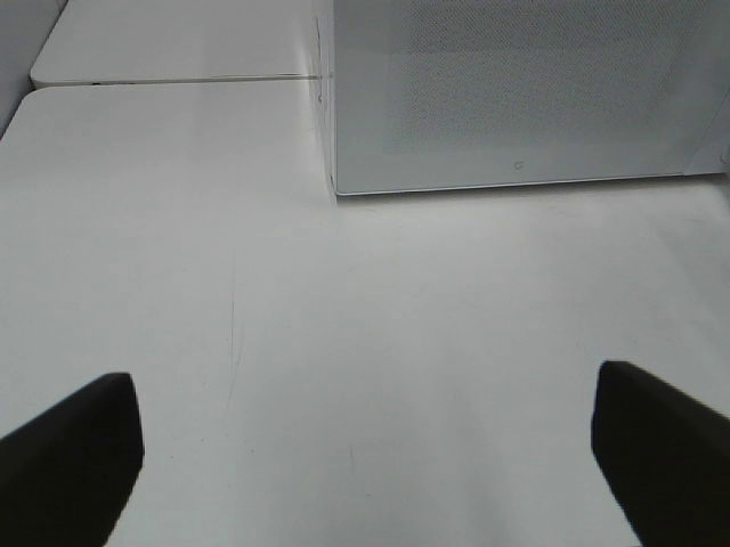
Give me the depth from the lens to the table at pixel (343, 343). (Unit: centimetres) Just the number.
43.1

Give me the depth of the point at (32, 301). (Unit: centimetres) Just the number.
45.2

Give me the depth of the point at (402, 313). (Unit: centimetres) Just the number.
45.0

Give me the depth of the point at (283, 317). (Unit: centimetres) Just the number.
44.6

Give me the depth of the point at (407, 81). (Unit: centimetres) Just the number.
43.9

